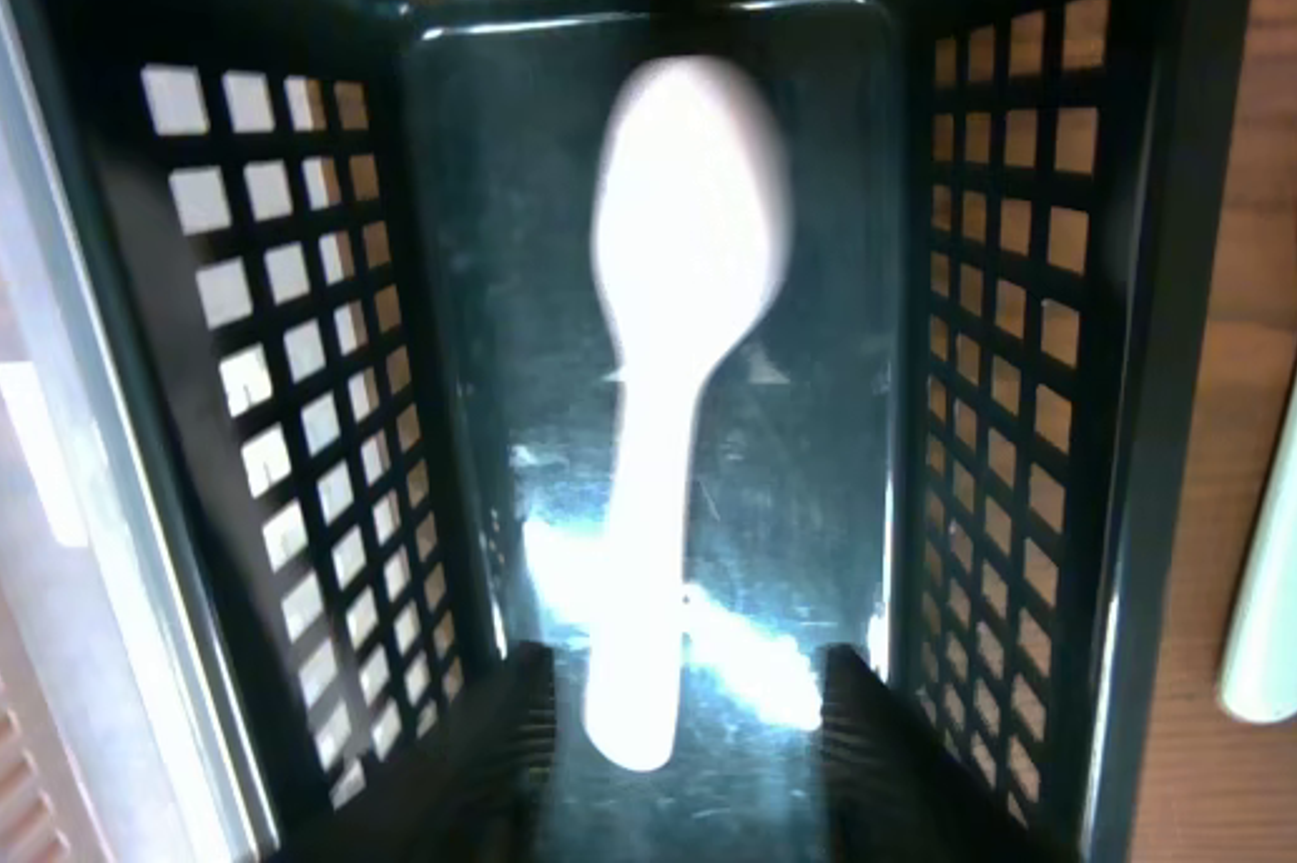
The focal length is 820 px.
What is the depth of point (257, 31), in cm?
11.6
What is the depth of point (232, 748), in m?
0.107
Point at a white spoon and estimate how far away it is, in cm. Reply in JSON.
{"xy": [693, 186], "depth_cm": 13.9}
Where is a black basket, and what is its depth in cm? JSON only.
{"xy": [324, 121], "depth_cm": 13.4}
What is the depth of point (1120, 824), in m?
0.115
